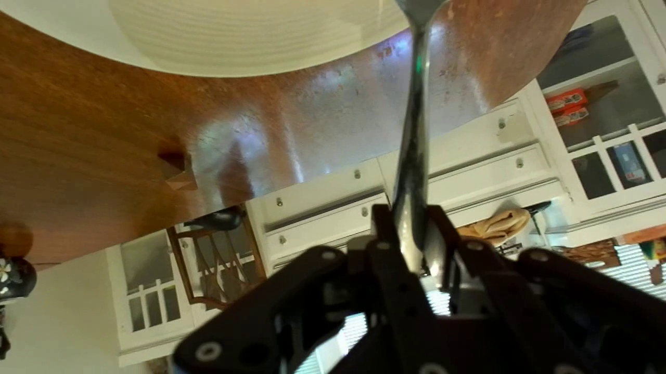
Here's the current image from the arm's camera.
- distant one of the plate located at (245, 41), point (123, 311): Point (123, 311)
- distance camera to point (604, 215): 1.50 metres
- distance from camera to point (535, 216): 1.60 metres
- measured depth of point (229, 27): 0.19 metres
- farther from lens, point (107, 313) or point (643, 59): Point (107, 313)
